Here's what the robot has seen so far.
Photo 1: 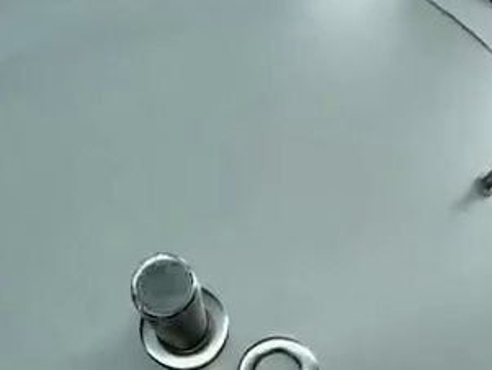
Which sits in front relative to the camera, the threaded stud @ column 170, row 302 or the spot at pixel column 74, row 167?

The threaded stud @ column 170, row 302 sits closer.

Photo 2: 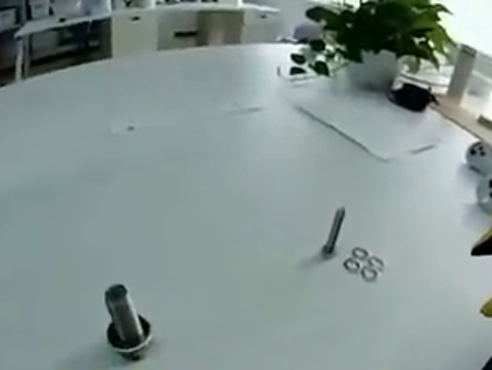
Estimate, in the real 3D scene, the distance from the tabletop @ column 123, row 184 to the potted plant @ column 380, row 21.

Approximately 76.5 cm.

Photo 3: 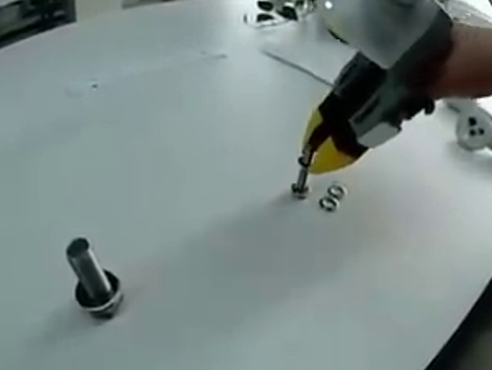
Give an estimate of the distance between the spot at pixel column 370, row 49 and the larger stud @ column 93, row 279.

Estimated: 24.0 cm.

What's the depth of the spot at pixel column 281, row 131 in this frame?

I'd say 44.3 cm.

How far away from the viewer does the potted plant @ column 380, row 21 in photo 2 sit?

80.3 cm from the camera.

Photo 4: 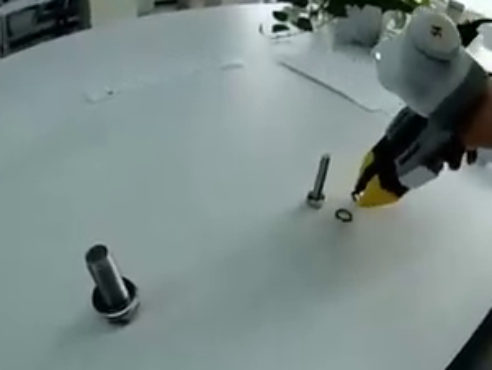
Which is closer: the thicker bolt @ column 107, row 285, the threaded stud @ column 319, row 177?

The thicker bolt.

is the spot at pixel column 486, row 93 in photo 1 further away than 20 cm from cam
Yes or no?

Yes.

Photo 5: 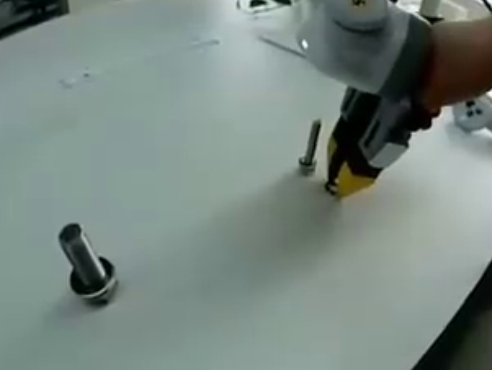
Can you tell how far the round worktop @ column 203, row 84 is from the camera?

That's 49.1 cm.

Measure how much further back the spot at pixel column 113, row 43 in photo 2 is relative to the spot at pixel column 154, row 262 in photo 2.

243.8 cm farther.

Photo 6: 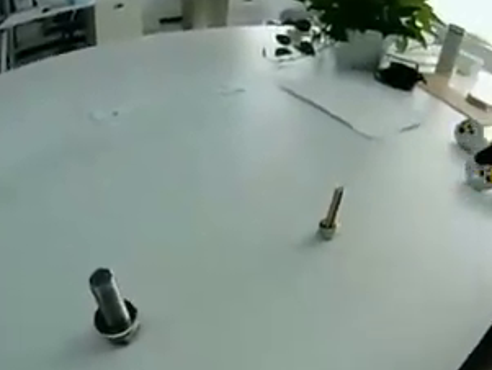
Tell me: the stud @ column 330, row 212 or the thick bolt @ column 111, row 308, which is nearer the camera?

That's the thick bolt.

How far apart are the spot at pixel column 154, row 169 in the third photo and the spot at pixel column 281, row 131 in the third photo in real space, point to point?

Close to 17.0 cm.

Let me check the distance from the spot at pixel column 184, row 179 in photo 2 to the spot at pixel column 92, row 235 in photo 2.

About 14.6 cm apart.

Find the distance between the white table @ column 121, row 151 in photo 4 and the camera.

41.7 cm from the camera.

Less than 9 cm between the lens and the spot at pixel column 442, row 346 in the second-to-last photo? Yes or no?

No.

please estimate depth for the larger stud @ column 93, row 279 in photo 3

The depth is 21.7 cm.

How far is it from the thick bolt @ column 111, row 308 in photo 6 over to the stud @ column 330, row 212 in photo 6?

23.2 cm or so.

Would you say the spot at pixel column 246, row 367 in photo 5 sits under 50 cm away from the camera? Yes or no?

Yes.

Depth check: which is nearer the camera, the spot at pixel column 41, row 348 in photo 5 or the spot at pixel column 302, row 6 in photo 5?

That would be the spot at pixel column 41, row 348 in photo 5.

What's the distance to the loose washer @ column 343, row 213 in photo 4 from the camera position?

35.0 cm from the camera.

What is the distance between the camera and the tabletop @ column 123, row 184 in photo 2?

Depth: 43.9 cm.

